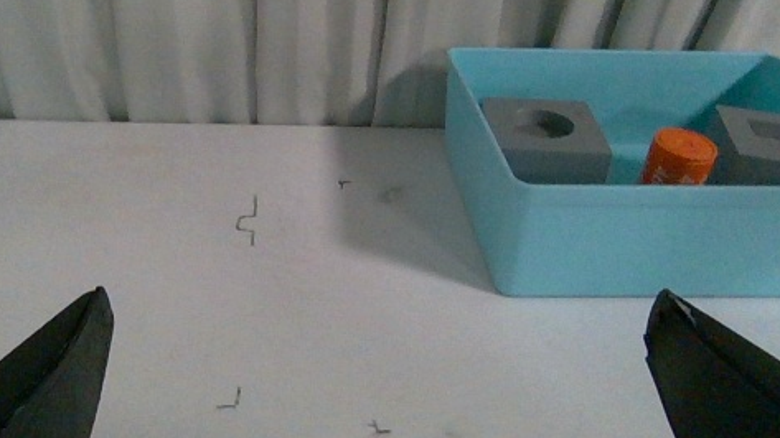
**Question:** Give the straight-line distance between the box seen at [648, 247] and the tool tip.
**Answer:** 41.2 cm.

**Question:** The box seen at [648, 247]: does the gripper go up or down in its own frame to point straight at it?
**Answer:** Down.

